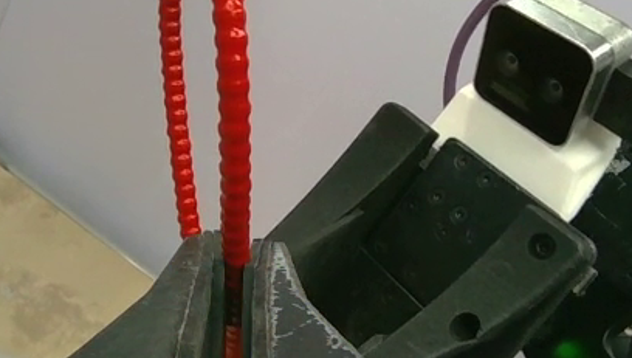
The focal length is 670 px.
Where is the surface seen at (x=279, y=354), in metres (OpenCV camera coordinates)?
(-0.005, 0.021, 0.083)

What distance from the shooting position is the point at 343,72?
0.723 m

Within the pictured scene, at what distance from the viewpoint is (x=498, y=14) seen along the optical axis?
0.730ft

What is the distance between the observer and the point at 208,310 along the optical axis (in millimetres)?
100

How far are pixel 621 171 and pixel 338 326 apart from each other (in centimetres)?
13.0

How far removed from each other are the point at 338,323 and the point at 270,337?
0.157 metres

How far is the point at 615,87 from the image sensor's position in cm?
21.5

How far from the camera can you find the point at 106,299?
0.744m

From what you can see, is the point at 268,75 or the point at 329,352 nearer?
the point at 329,352

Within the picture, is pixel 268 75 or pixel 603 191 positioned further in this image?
pixel 268 75

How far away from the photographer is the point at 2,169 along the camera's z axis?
81.7 centimetres

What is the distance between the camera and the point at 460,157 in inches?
9.09

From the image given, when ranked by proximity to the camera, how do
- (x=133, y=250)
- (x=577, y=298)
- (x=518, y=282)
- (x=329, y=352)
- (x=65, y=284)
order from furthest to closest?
(x=133, y=250) → (x=65, y=284) → (x=577, y=298) → (x=518, y=282) → (x=329, y=352)

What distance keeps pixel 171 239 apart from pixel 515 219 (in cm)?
68.1

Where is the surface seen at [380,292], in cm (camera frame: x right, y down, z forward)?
(2.2, 3.9, 23.7)

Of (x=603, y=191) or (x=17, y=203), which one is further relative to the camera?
(x=17, y=203)

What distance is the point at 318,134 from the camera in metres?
0.753

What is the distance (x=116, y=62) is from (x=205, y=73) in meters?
0.118

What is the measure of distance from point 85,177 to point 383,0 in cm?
44.8

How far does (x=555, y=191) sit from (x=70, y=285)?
62.3cm

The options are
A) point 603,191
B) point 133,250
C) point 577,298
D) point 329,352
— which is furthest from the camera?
point 133,250

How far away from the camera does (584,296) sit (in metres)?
0.311

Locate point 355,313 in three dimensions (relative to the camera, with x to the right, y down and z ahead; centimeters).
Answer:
(1.4, 4.8, 24.1)
